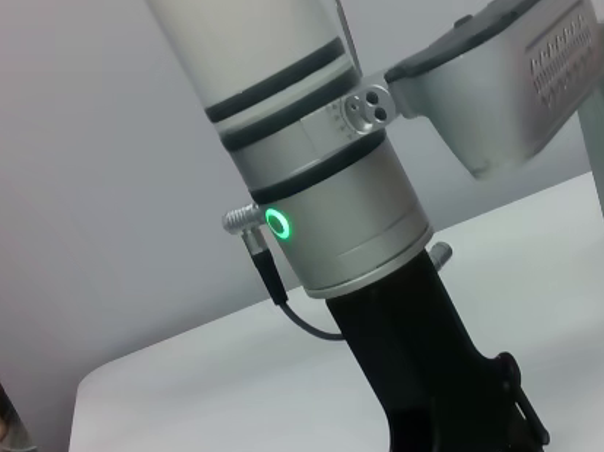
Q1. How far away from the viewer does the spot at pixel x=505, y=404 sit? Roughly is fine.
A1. roughly 375 millimetres

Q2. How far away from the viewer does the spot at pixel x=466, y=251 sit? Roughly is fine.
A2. roughly 730 millimetres

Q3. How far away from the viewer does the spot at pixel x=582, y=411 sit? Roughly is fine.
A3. roughly 486 millimetres

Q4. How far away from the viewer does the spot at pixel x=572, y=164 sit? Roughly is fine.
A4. roughly 837 millimetres

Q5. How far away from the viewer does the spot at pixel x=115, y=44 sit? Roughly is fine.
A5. roughly 728 millimetres

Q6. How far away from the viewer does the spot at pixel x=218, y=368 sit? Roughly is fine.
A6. roughly 692 millimetres

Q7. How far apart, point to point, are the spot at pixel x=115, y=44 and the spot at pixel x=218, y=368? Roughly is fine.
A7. roughly 272 millimetres

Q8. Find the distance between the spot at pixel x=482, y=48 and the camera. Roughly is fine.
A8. roughly 295 millimetres

